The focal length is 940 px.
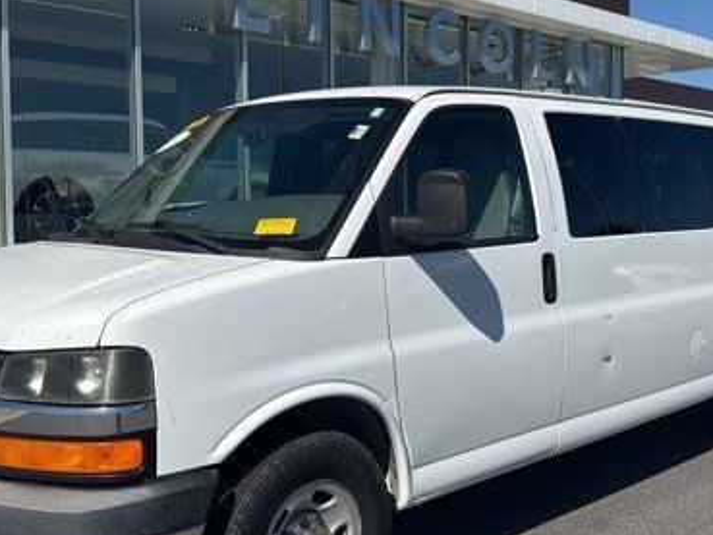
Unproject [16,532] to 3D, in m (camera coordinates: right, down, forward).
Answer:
(-0.99, 0.77, 2.78)

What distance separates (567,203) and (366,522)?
179 centimetres

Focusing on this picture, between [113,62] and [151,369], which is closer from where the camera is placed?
[151,369]

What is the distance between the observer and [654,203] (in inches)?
197

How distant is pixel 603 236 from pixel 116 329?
8.56 ft

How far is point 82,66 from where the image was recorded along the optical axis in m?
11.8

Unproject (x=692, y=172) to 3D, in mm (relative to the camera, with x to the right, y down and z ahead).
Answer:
(1937, -546, 5413)

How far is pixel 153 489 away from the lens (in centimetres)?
286

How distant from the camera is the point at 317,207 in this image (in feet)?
11.7

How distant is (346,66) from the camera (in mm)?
14523

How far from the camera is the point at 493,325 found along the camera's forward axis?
12.9ft

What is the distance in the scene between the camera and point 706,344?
540 centimetres

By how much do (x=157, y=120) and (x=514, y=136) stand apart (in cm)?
855

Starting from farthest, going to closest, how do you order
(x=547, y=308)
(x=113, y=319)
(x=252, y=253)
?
(x=547, y=308), (x=252, y=253), (x=113, y=319)

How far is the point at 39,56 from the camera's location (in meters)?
11.3

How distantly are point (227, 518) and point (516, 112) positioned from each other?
226 centimetres

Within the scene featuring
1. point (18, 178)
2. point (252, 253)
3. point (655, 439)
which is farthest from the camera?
point (18, 178)

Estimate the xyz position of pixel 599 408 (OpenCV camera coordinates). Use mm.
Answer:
(1181, 683, 4584)

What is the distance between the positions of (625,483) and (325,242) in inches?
114

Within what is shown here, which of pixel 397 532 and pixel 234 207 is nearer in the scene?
pixel 234 207

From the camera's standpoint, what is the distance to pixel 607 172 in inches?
185

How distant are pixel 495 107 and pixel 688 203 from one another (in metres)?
1.70
